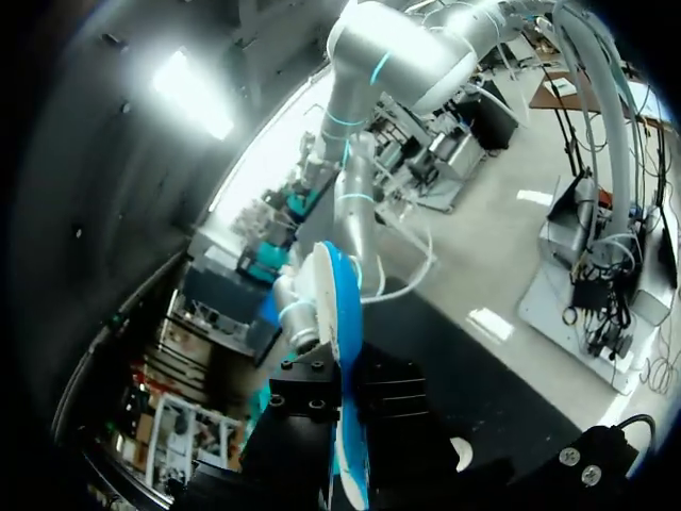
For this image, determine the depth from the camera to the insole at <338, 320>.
3.9 inches

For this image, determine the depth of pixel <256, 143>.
157.7 inches

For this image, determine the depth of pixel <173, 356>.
120.5 inches

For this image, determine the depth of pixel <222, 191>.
169.6 inches

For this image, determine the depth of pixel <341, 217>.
18.2 inches

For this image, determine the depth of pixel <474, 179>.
63.9 inches

